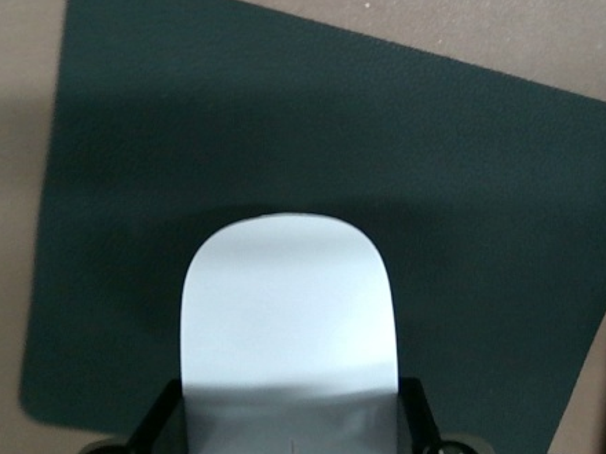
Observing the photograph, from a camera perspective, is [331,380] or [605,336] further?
[605,336]

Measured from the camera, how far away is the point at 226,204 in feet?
0.594

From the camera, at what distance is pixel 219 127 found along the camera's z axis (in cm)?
17.3

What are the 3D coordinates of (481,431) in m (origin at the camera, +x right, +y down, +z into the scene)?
(0.072, 0.082, 0.215)

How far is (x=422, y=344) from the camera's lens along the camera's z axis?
0.201 meters

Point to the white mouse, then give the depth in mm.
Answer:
(289, 332), 147 mm

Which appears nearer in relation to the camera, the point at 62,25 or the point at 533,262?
the point at 62,25

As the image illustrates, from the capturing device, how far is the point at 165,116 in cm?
17.2

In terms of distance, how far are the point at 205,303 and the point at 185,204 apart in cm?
4.7

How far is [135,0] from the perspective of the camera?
0.527 feet

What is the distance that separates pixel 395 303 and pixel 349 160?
56 mm

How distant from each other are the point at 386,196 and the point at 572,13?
8.6 centimetres

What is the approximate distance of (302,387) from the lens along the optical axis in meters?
0.149

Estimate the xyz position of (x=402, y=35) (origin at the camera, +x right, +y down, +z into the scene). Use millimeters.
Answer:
(32, -62, 167)

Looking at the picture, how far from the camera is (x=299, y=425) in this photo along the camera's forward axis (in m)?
0.150

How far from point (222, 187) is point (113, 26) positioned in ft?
0.196

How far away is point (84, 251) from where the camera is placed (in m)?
0.185
